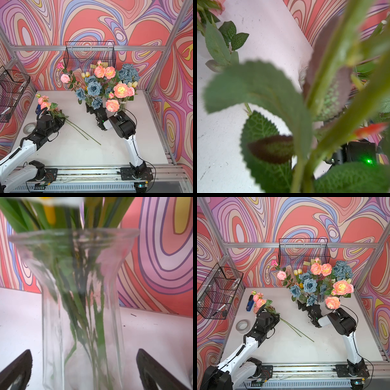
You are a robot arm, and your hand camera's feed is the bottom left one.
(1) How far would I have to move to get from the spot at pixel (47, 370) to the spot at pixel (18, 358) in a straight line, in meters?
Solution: 0.119
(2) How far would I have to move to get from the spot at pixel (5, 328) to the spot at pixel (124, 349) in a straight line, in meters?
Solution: 0.277
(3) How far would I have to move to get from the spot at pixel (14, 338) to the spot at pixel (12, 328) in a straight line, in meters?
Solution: 0.037
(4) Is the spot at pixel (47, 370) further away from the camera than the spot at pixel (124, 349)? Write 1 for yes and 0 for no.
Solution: 0
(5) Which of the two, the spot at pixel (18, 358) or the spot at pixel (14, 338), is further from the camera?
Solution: spot at pixel (14, 338)
